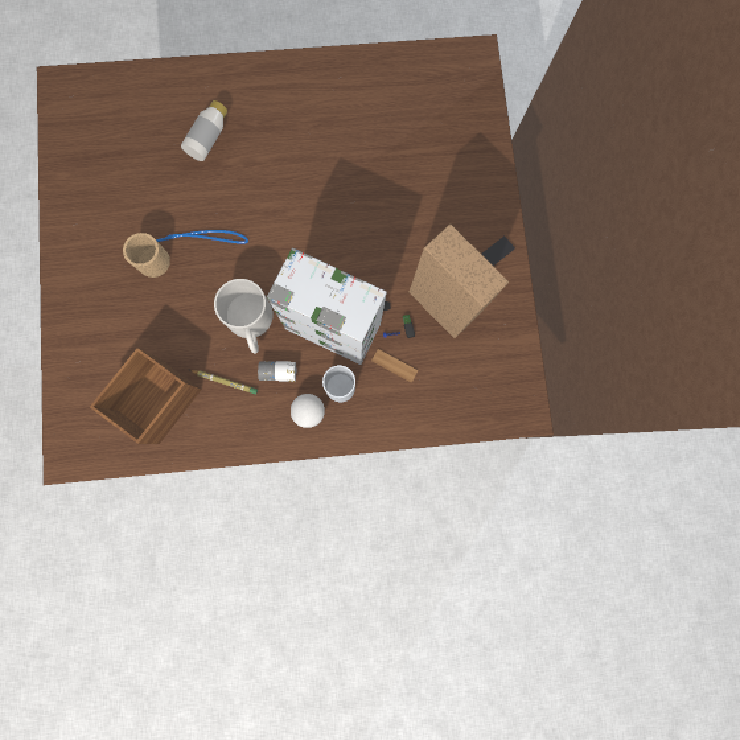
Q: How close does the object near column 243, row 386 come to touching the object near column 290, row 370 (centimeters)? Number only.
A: 1.6
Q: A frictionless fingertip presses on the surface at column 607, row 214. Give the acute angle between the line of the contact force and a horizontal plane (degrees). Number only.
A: 0
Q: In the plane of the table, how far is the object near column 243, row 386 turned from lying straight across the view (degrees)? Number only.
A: 18
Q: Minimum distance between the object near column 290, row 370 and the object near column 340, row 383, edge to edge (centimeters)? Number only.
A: 5.2
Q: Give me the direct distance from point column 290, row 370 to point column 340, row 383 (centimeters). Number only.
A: 9.0
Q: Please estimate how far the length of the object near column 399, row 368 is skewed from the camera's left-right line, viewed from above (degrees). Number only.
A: 29
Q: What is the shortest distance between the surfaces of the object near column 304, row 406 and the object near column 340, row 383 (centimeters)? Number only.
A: 1.5
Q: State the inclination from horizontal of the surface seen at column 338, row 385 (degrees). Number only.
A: 1
